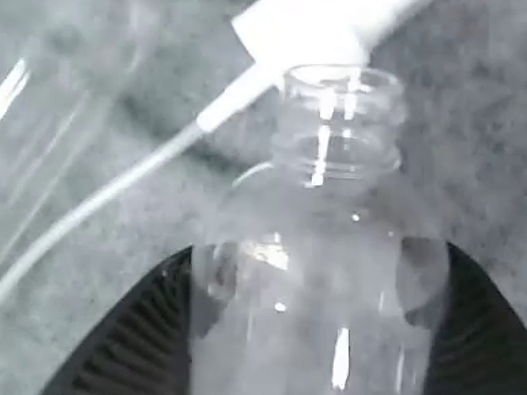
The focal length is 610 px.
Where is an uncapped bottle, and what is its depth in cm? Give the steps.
Position in the image: (331, 170)
Edges: (192, 273), (447, 273)
Size in the image = 447 - 192 = 255 px
Actual size ≈ 4.8 cm
Distance = focal length × actual size / size in the image = 610 × 4.8 / 255 = 11.5 cm
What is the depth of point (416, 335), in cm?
11.1
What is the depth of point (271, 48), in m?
0.11
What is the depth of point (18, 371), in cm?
14.8
